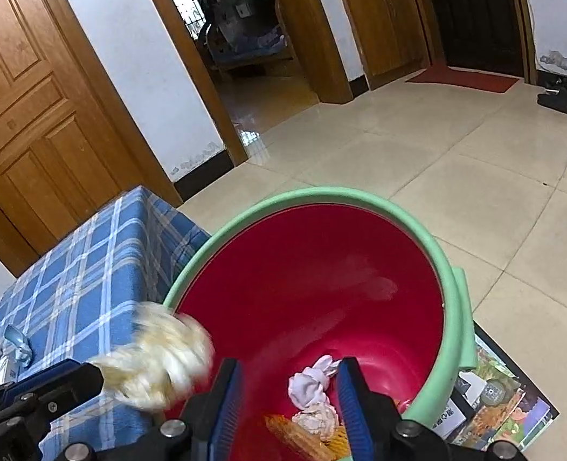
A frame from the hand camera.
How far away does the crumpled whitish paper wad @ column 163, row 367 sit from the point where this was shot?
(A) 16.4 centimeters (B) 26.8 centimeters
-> A
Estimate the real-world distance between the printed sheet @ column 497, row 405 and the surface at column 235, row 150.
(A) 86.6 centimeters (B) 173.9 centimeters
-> B
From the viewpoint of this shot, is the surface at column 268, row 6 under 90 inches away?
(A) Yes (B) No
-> B
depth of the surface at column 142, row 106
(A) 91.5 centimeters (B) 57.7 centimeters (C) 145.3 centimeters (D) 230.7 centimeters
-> C
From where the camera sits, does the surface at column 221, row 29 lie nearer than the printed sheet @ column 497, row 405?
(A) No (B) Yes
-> A
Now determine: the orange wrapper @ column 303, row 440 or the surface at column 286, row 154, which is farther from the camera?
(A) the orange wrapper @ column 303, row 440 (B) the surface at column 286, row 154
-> B
